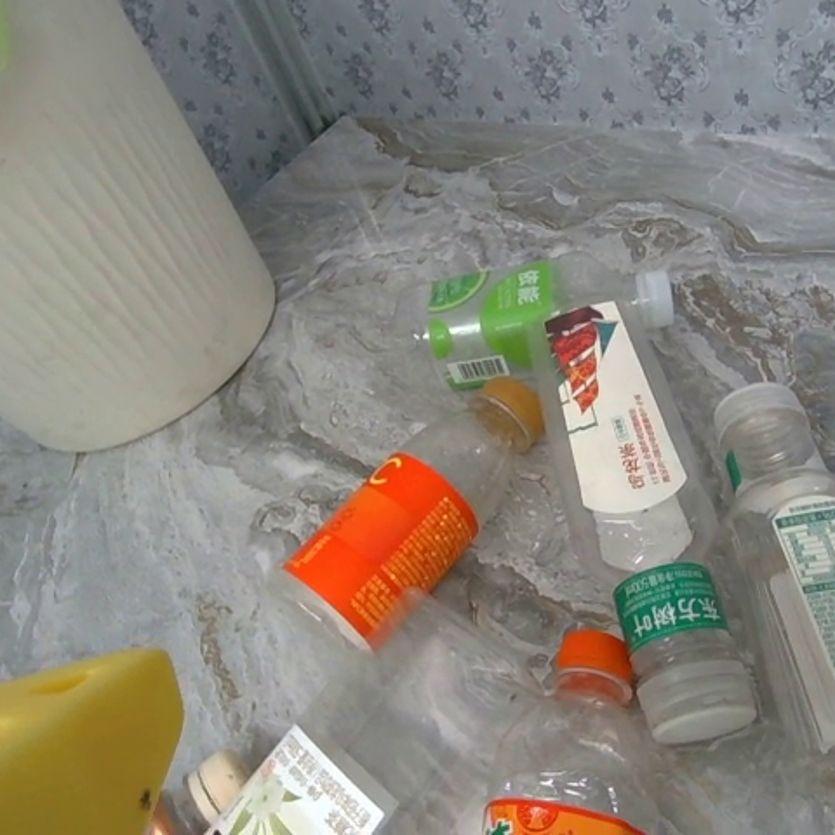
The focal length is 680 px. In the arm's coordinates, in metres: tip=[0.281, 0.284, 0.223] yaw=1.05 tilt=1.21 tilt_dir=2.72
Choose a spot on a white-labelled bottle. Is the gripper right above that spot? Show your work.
White-labelled bottle: at (828, 578)
Where the gripper would land: below the picture
Error right in the picture ≈ 0.077 m
Error up in the picture ≈ 0.081 m
Picture right, in the arm's axes = (cos(yaw), sin(yaw)) = (cos(1.05), sin(1.05)) = (0.498, 0.867)
Picture up, in the arm's axes = (-sin(yaw), cos(yaw)) = (-0.867, 0.498)
Move = error right * picture right + error up * picture up = 0.077 * (0.498, 0.867) + 0.081 * (-0.867, 0.498) = (-0.032, 0.107) m
Goal = tip + move = (0.281, 0.284) + (-0.032, 0.107) = (0.249, 0.391) m
Length of the move = sqrt((-0.032)^2 + 0.107^2) = 0.112 m
Lined up (within 0.02 m)? 0.112 >= 0.02, so no
